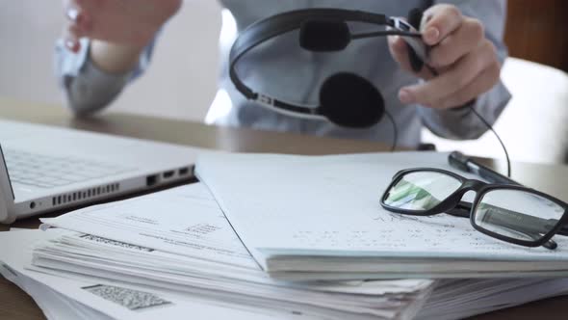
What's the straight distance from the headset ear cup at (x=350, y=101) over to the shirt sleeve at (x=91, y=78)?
35.2 centimeters
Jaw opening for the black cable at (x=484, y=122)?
0.5 centimeters
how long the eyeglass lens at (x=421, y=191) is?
5.0 centimeters
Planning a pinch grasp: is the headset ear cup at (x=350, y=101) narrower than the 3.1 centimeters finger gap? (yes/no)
No
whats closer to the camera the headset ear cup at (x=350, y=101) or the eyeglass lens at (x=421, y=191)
The eyeglass lens
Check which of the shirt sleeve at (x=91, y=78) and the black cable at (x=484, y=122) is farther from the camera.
The shirt sleeve
